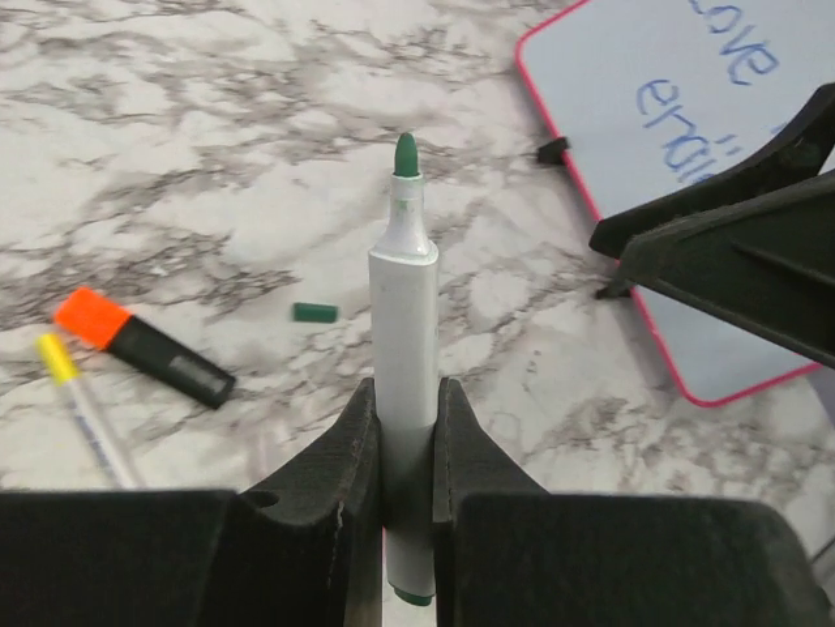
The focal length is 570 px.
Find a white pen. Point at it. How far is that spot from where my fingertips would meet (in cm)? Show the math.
Where the fingertips would meet: at (414, 391), depth ~ 14.9 cm
White pen: at (403, 255), depth ~ 9.7 cm
Ahead = object depth - fingertip depth = 9.7 - 14.9 = -5.2 cm
Right of the fingertips ~ 0.1 cm
Down from the fingertips ~ -3.0 cm
Distance = sqrt(ahead**2 + right**2 + down**2) = sqrt((-5.2)**2 + 0.1**2 + (-3.0)**2) = 6.0 cm
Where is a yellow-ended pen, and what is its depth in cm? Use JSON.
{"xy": [101, 436], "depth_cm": 31.4}
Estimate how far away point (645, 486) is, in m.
0.485
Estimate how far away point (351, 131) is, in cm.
48.3
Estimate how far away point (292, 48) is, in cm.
48.8
